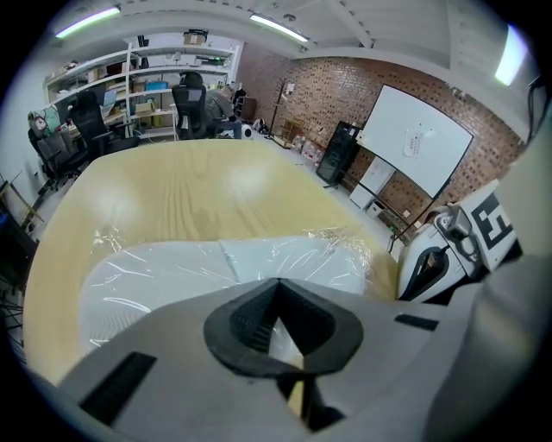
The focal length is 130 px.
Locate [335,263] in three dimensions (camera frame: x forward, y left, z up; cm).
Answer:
(16.4, -8.1, -6.5)

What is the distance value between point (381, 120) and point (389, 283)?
1.896 meters

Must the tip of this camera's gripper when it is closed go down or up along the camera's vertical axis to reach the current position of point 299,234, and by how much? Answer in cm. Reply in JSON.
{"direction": "up", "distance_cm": 2.7}

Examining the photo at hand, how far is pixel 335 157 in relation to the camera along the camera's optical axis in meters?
1.944

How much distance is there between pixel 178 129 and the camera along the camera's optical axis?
1.208 metres

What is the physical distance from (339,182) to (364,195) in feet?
2.029

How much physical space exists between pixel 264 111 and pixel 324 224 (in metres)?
5.060

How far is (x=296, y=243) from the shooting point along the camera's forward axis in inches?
6.75

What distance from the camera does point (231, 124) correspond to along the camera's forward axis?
1631mm

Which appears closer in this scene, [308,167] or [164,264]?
[164,264]

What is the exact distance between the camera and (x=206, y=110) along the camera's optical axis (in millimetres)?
1187

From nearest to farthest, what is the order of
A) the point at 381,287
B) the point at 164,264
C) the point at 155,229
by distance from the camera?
1. the point at 164,264
2. the point at 155,229
3. the point at 381,287

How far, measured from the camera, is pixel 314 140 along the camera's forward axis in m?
2.205

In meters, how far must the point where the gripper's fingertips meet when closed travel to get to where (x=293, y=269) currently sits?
0.037

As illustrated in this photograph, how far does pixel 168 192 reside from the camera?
17.3 centimetres

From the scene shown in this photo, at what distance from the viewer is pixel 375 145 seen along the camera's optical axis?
1259mm

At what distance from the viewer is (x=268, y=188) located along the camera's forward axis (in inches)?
9.75

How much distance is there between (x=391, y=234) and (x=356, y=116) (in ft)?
6.866

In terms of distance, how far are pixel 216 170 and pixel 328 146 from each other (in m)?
2.302

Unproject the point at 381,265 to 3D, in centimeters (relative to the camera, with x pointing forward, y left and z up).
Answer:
(18.0, -17.9, -8.4)

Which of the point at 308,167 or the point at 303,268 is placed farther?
the point at 308,167

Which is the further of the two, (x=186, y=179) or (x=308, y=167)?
(x=308, y=167)

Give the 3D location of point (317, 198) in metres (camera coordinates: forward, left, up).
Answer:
(0.271, -0.088, 0.039)

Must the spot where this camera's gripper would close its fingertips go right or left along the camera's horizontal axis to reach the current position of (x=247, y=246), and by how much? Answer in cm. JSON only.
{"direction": "left", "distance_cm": 4.3}

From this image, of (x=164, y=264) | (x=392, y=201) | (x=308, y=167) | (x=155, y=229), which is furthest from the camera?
(x=308, y=167)

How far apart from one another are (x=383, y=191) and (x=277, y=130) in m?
3.210

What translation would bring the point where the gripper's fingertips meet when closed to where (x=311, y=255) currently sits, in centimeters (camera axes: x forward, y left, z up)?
(5.4, -3.8, 0.1)
